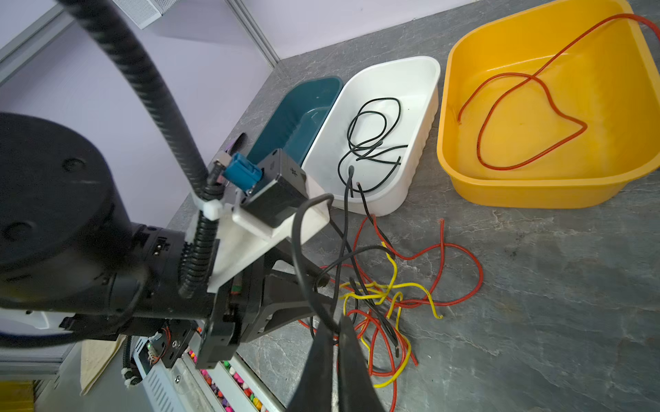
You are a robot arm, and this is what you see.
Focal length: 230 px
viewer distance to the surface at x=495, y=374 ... 20 centimetres
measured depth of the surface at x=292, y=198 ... 12 centimetres
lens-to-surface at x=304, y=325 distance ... 30 centimetres
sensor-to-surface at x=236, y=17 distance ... 76 centimetres
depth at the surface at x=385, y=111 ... 42 centimetres
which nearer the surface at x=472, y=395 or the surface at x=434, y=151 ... the surface at x=472, y=395
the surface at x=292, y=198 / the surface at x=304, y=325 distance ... 24 centimetres
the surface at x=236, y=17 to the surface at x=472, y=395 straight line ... 101 centimetres
